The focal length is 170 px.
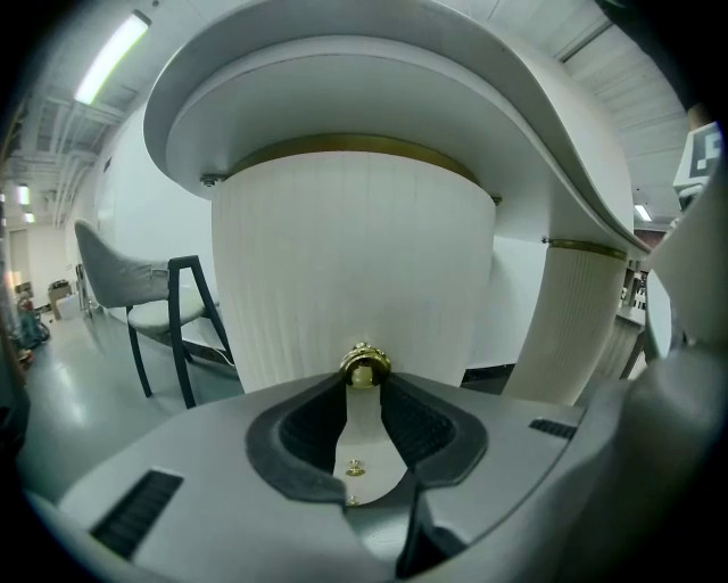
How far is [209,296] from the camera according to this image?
0.552 metres

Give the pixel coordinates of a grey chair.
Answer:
(152,290)

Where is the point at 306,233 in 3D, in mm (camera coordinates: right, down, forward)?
(-37, -35, 105)

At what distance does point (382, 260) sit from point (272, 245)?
75mm

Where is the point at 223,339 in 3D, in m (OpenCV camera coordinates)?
(-0.654, 0.238, 0.659)

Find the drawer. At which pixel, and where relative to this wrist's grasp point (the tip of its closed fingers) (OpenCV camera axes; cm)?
[352, 262], offset (-1.5, -7.0, -0.3)

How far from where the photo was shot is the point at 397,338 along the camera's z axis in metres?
0.116

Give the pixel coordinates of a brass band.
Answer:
(352, 145)

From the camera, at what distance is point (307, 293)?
0.111m

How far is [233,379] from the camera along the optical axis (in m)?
0.730

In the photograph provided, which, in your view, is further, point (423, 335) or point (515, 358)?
point (515, 358)

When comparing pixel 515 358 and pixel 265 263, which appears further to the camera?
pixel 515 358

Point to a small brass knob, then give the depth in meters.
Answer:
(364, 363), 0.107 meters

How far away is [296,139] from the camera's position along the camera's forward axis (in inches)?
3.99

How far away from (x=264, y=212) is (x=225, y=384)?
3.421 ft

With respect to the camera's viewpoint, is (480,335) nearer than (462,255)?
No

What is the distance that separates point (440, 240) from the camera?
109mm

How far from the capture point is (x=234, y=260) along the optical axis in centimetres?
11.3

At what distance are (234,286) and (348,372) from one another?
0.353ft

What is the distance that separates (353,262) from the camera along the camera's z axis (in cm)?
10.7

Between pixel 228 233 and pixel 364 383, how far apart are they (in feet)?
0.494
